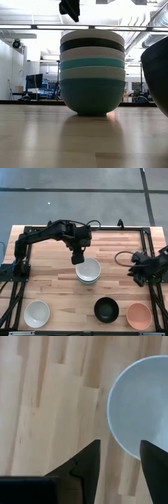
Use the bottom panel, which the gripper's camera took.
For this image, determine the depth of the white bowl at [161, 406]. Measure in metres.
~0.251 m
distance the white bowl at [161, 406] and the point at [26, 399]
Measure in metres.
~0.305 m
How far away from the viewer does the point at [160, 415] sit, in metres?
~0.253 m
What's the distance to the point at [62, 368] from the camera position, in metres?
~0.372 m
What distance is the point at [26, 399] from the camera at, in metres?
~0.386 m
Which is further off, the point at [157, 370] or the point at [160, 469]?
The point at [157, 370]
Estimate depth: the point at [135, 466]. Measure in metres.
~0.354 m
